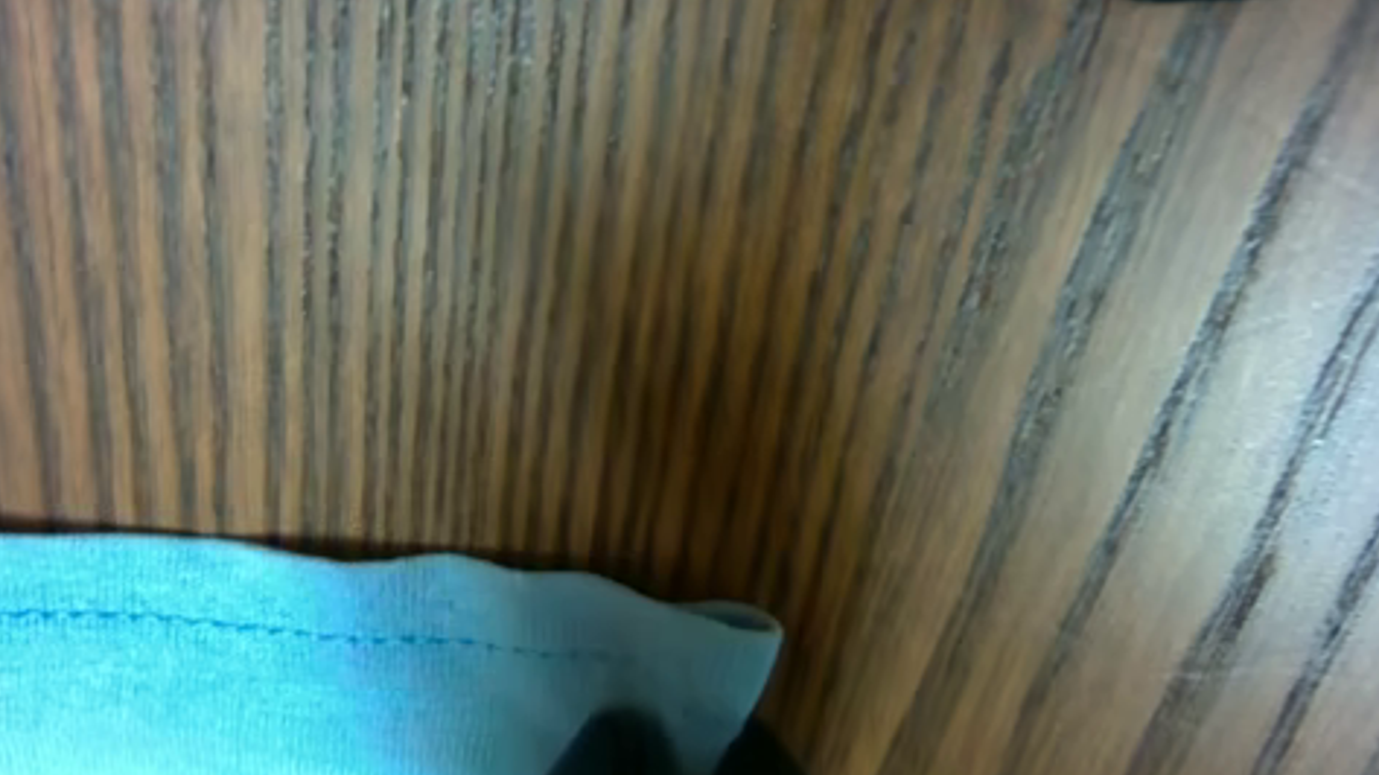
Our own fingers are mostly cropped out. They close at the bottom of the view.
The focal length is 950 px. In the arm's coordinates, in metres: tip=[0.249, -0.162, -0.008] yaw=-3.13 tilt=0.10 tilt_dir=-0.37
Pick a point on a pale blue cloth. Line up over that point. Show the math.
Pale blue cloth: pixel (115, 741)
Where the gripper would land: (671, 766)
Error right in the image: about -0.062 m
Error up in the image: about -0.005 m (as if seen from straight overhead; perspective puts the point's pixel above the landing spot)
Image right, in the arm's axes = (cos(yaw), sin(yaw)) = (cos(-3.13), sin(-3.13)) = (-1.000, -0.012)
Image up, in the arm's axes = (-sin(yaw), cos(yaw)) = (0.012, -1.000)
Move = error right * image right + error up * image up = -0.062 * (-1.000, -0.012) + (-0.005) * (0.012, -1.000) = (0.062, 0.006) m
New position = tip + move = (0.249, -0.162) + (0.062, 0.006) = (0.311, -0.156) m
Length of the move = sqrt(0.062^2 + 0.006^2) = 0.062 m
Already lined up (within 0.02 m)? 0.062 >= 0.02, so no
